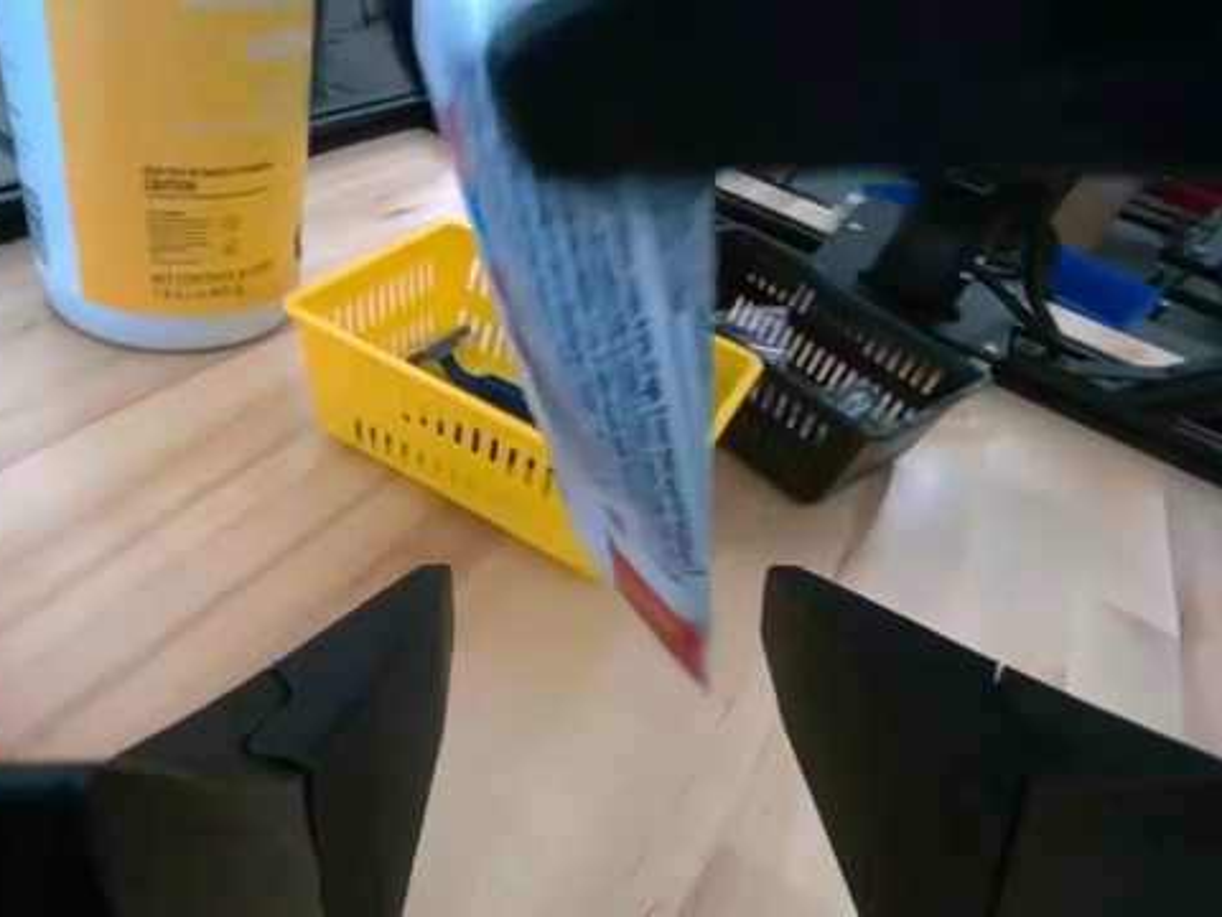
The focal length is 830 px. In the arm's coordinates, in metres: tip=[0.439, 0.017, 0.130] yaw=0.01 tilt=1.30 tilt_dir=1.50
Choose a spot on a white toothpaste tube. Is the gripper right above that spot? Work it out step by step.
White toothpaste tube: pixel (596, 334)
Going straight down, the gripper lands at: (614, 609)
Offset right in the image ~ -0.015 m
Offset up in the image ~ -0.004 m
Image right, in the arm's axes = (cos(yaw), sin(yaw)) = (cos(0.01), sin(0.01)) = (1.000, 0.010)
Image up, in the arm's axes = (-sin(yaw), cos(yaw)) = (-0.010, 1.000)
Move = offset right * image right + offset up * image up = -0.015 * (1.000, 0.010) + (-0.004) * (-0.010, 1.000) = (-0.015, -0.004) m
New position = tip + move = (0.439, 0.017) + (-0.015, -0.004) = (0.424, 0.013) m
Length of the move = sqrt((-0.015)**2 + (-0.004)**2) = 0.016 m
Lined up (within 0.02 m)? 0.016 < 0.02, so yes
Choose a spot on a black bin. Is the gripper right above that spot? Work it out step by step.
Black bin: pixel (838, 357)
Going straight down, the gripper lands at: (614, 609)
Offset right in the image ~ 0.170 m
Offset up in the image ~ 0.294 m
Image right, in the arm's axes = (cos(yaw), sin(yaw)) = (cos(0.01), sin(0.01)) = (1.000, 0.010)
Image up, in the arm's axes = (-sin(yaw), cos(yaw)) = (-0.010, 1.000)
Move = offset right * image right + offset up * image up = 0.170 * (1.000, 0.010) + 0.294 * (-0.010, 1.000) = (0.167, 0.296) m
New position = tip + move = (0.439, 0.017) + (0.167, 0.296) = (0.606, 0.313) m
Length of the move = sqrt(0.167**2 + 0.296**2) = 0.340 m
Lined up (within 0.02 m)? 0.340 >= 0.02, so no
